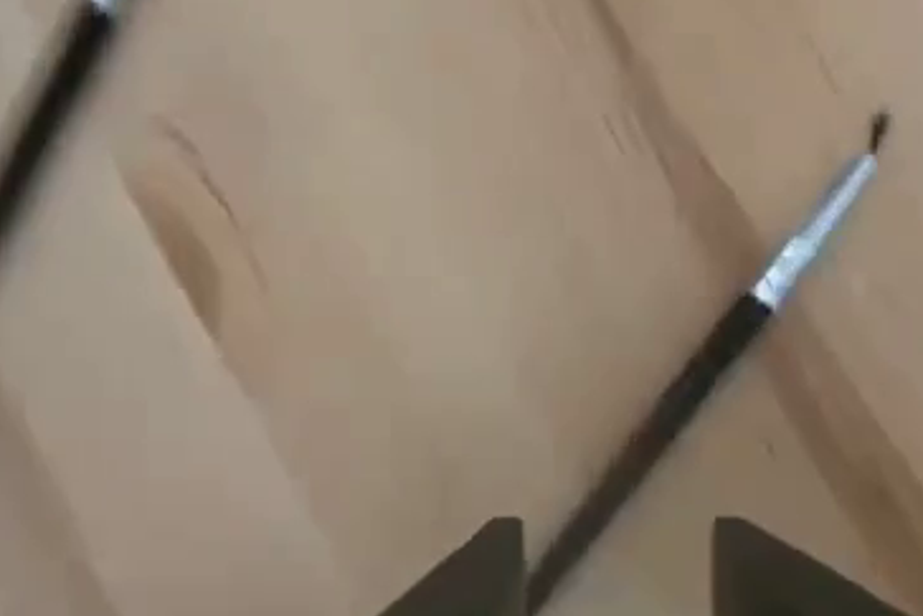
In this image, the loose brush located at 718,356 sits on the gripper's right.
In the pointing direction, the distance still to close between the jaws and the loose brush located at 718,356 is 41 millimetres.
